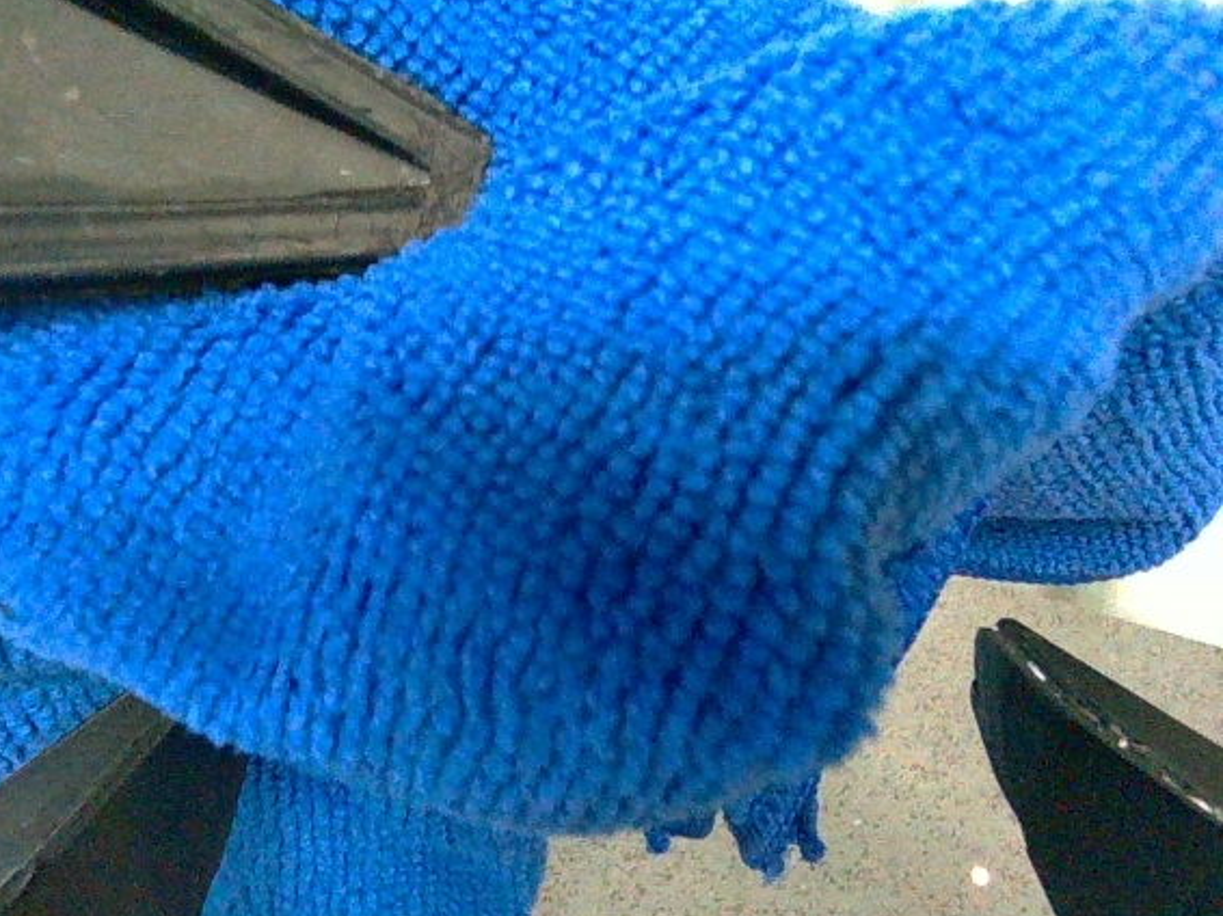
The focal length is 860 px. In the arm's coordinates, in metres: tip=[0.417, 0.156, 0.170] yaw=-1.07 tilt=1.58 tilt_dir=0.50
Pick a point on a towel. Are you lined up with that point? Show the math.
Towel: at (554, 459)
Going straight down, the gripper lands at: (599, 640)
Gap right in the picture ≈ -0.005 m
Gap up in the picture ≈ -0.024 m (measured parallel to the ground, though from here the point appears above the landing spot)
Picture right, in the arm's axes = (cos(yaw), sin(yaw)) = (cos(-1.07), sin(-1.07)) = (0.480, -0.877)
Picture up, in the arm's axes = (-sin(yaw), cos(yaw)) = (0.877, 0.480)
Move = gap right * picture right + gap up * picture up = -0.005 * (0.480, -0.877) + (-0.024) * (0.877, 0.480) = (-0.023, -0.007) m
New position = tip + move = (0.417, 0.156) + (-0.023, -0.007) = (0.394, 0.149) m
Distance to move = sqrt((-0.023)^2 + (-0.007)^2) = 0.024 m
Lined up (within 0.02 m)? 0.024 >= 0.02, so no
